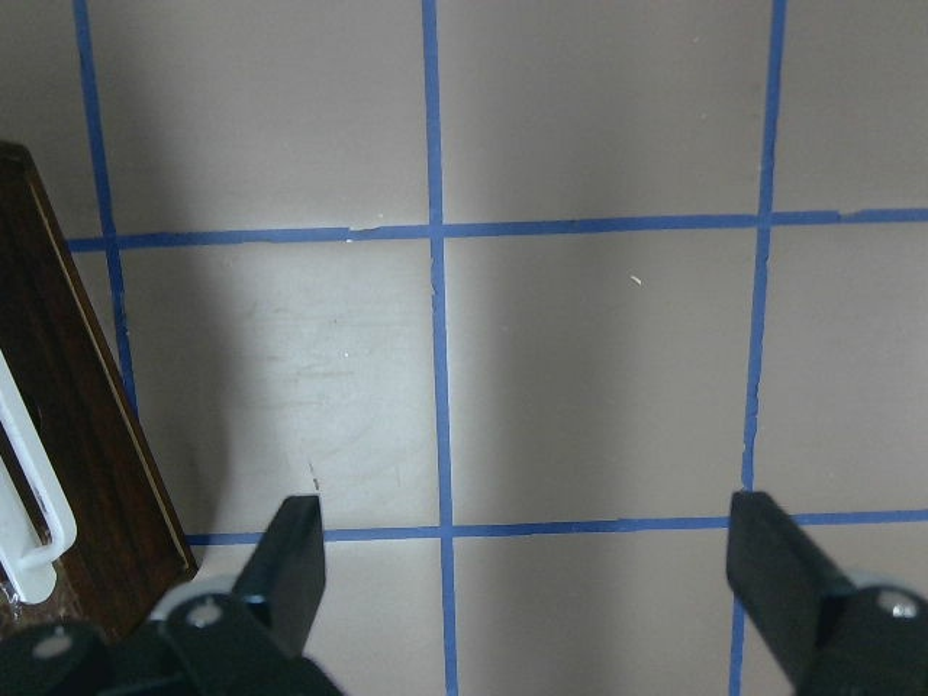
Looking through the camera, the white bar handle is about thirty-five centimetres away.
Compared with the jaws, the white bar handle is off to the left.
